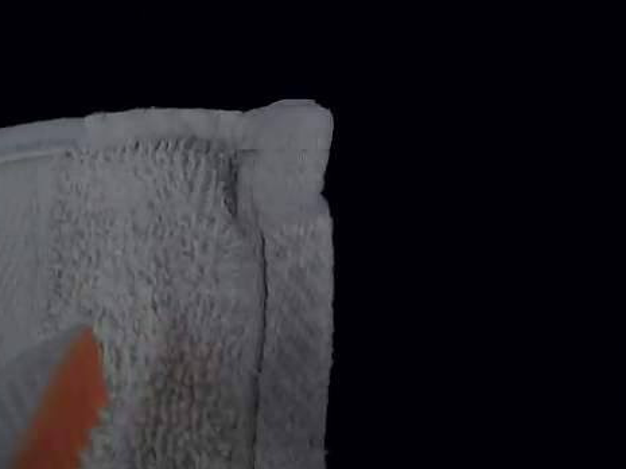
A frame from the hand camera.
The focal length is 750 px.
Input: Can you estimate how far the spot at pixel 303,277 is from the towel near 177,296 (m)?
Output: 0.024m.
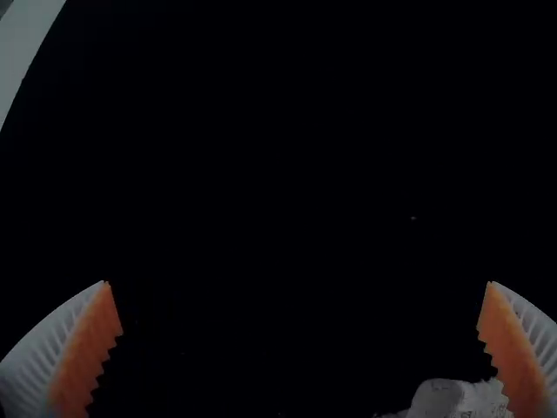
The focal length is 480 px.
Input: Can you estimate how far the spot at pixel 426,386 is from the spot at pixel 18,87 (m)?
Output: 0.458m.
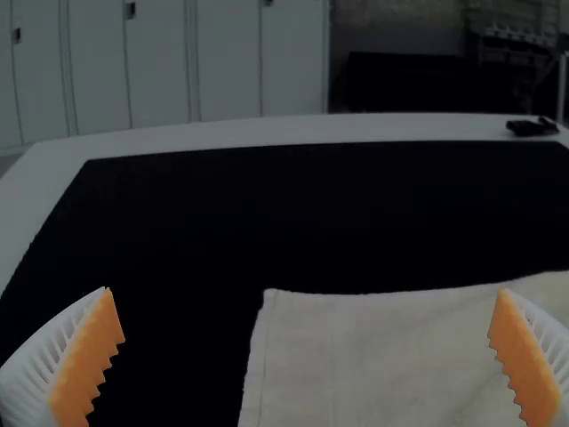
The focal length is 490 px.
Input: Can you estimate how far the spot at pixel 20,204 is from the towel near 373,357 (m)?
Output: 0.622m.
